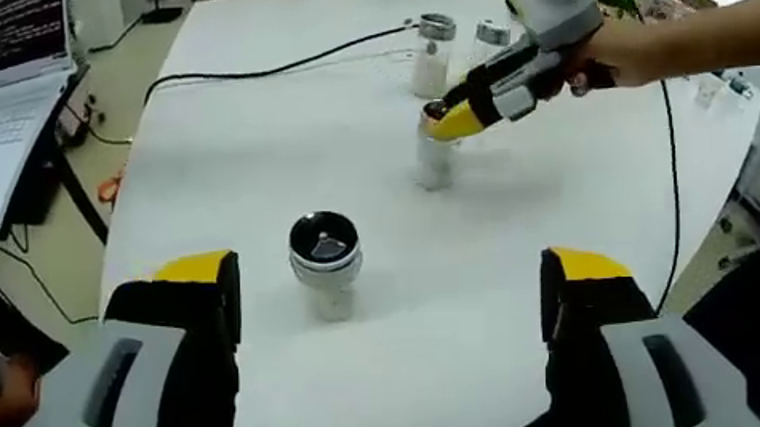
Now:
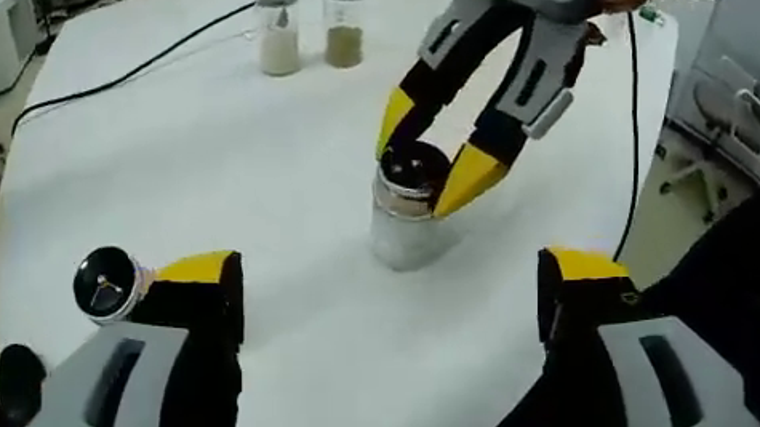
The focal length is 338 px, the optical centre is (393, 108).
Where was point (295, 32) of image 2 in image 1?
[445, 64]
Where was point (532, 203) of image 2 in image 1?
[624, 239]
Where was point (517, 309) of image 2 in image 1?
hidden
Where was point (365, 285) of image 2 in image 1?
[502, 279]
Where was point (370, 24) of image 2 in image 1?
hidden
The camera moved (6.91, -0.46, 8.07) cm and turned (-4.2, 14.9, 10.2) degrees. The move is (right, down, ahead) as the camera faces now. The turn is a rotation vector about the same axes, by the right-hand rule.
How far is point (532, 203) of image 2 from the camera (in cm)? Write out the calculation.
Same point in image 1: (624, 239)
Lens distortion: too large to triangulate
Estimated depth: about 28.7 cm
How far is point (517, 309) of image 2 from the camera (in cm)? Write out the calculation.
Same point in image 1: hidden, so can't triangulate
Estimated depth: about 19.9 cm
